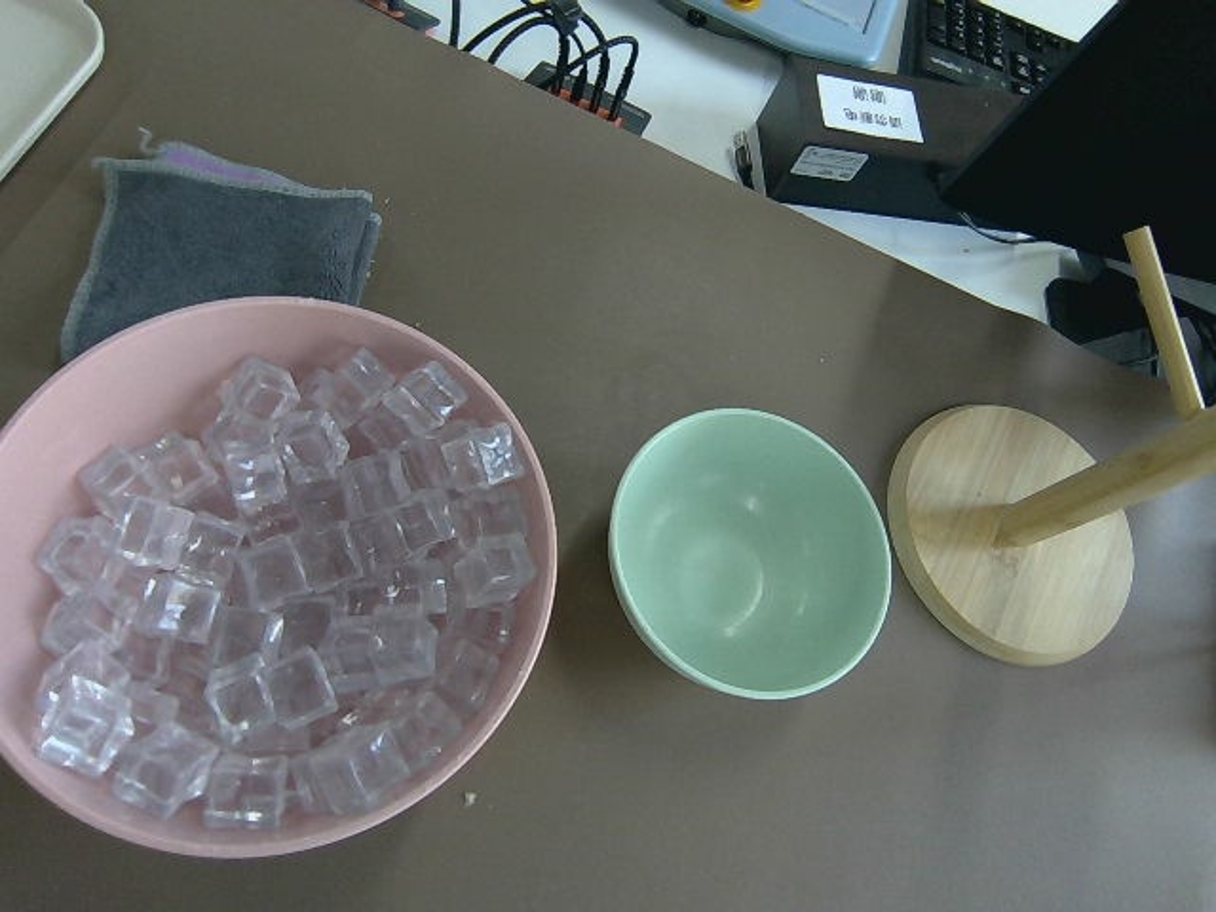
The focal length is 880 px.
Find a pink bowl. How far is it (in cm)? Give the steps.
Position in the image: (149, 380)
Edges: (278, 299), (278, 854)
Apparent size = 854 - 299 = 555 px
Real size ≈ 19.7 cm
Depth = focal length · real size / apparent size = 880 · 19.7 / 555 = 31.2 cm
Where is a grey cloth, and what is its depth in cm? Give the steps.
Position in the image: (196, 228)
Edges: (92, 256), (370, 201)
Apparent size = √((370 - 92)² + (256 - 201)²) = 283 px
Real size ≈ 13.4 cm
Depth = focal length · real size / apparent size = 880 · 13.4 / 283 = 41.7 cm
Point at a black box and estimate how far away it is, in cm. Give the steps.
Position in the image: (880, 175)
Edges: (871, 211), (894, 74)
Apparent size = √((894 - 871)² + (211 - 74)²) = 139 px
Real size ≈ 10.1 cm
Depth = focal length · real size / apparent size = 880 · 10.1 / 139 = 63.9 cm
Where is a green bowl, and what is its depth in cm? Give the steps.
Position in the image: (749, 551)
Edges: (750, 411), (750, 696)
Apparent size = 696 - 411 = 285 px
Real size ≈ 13.1 cm
Depth = focal length · real size / apparent size = 880 · 13.1 / 285 = 40.4 cm
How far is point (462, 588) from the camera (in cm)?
34.2
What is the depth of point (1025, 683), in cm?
46.7
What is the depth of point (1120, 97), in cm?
45.3
